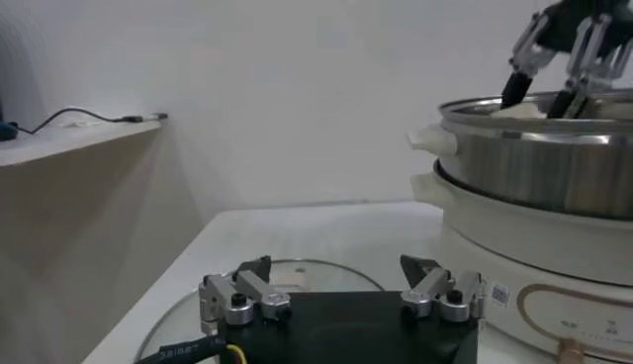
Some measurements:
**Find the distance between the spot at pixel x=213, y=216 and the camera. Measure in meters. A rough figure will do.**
0.74 meters, roughly.

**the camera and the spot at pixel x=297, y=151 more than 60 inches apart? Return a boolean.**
false

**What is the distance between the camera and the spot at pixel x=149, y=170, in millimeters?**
Around 719 millimeters.

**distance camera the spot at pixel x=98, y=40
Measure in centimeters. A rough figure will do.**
64 centimeters or so.

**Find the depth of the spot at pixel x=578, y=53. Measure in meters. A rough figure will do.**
I'd say 0.27 meters.

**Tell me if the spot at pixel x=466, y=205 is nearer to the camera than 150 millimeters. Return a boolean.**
false

